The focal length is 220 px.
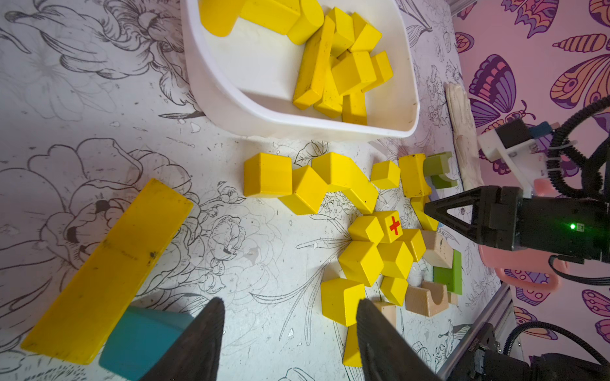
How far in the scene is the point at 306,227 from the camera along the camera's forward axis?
8.62 inches

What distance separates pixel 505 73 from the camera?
1.903 ft

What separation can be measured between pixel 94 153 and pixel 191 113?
2.55 inches

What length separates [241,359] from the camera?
0.17 meters

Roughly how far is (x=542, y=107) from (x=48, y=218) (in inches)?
32.96

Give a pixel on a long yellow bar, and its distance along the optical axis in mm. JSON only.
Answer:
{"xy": [108, 269], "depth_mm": 113}

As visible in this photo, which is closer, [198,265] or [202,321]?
[202,321]

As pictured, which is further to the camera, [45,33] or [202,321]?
[45,33]

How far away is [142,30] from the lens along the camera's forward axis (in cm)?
14.8

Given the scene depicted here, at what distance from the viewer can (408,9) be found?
43.9 cm

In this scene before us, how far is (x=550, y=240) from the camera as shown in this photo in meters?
0.25

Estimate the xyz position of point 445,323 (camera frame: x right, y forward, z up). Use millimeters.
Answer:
(225, 371, -200)

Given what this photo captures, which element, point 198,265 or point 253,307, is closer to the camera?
point 198,265

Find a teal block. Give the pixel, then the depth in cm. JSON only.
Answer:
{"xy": [142, 336], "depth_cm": 11.9}

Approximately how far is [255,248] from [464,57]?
0.77m

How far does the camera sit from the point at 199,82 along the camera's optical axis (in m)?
0.14

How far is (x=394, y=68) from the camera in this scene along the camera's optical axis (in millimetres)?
270

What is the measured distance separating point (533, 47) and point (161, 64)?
78.2cm

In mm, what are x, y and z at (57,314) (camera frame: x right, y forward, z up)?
(-120, 100, -56)
